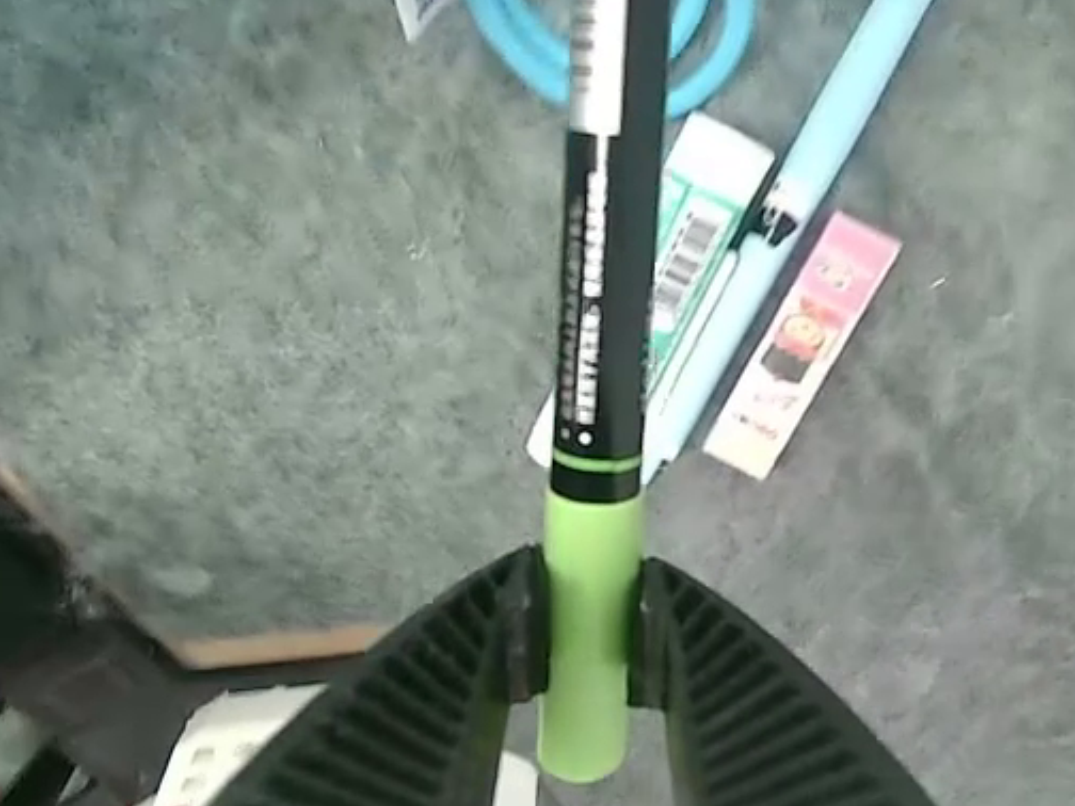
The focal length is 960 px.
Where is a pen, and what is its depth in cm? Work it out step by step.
Pixel: (606, 242)
Edges: (556, 349), (646, 353)
Apparent size = sqrt((646 - 556)^2 + (353 - 349)^2) = 90 px
Physical size: about 1.1 cm
Distance from the camera = focal length * physical size / apparent size = 960 * 1.1 / 90 = 11.7 cm
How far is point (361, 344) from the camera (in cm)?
21.7
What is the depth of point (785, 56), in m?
0.202
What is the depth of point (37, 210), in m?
0.206
